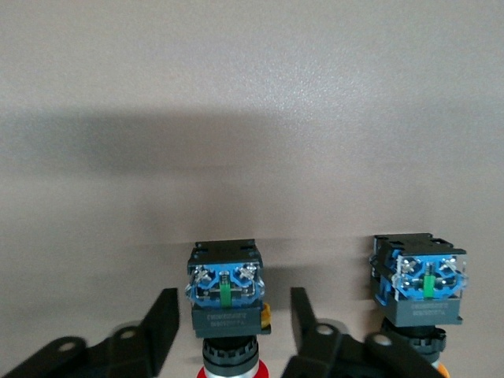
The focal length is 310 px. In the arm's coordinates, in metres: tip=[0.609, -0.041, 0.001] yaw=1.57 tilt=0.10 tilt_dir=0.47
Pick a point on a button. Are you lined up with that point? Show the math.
Button: pixel (225, 296)
Spot straight below the gripper: (233, 301)
Error right in the image: about -0.003 m
Error up in the image: about 0.018 m
Image right, in the arm's axes = (cos(yaw), sin(yaw)) = (cos(1.57), sin(1.57)) = (0.001, 1.000)
Image up, in the arm's axes = (-sin(yaw), cos(yaw)) = (-1.000, 0.001)
Move = error right * image right + error up * image up = -0.003 * (0.001, 1.000) + 0.018 * (-1.000, 0.001) = (-0.018, -0.003) m
New position = tip + move = (0.609, -0.041) + (-0.018, -0.003) = (0.591, -0.044) m
Length of the move = sqrt((-0.018)^2 + (-0.003)^2) = 0.018 m
Lined up (within 0.02 m)? 0.018 < 0.02, so yes
